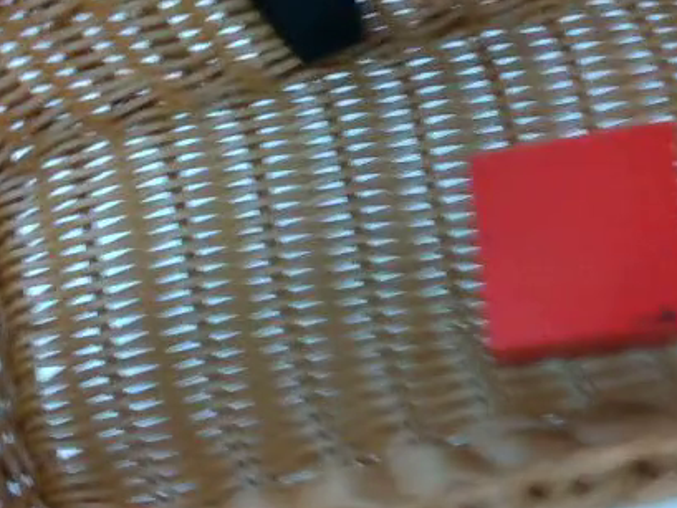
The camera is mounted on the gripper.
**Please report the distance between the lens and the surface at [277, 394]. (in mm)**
Roughly 401mm.

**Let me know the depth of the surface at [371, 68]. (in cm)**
Roughly 44.5cm.

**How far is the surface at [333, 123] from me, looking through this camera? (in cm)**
Roughly 44.0cm.

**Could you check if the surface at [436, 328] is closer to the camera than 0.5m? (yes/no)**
Yes.

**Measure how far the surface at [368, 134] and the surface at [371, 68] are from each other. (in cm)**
Roughly 3.1cm.

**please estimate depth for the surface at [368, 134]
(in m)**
Roughly 0.435m.

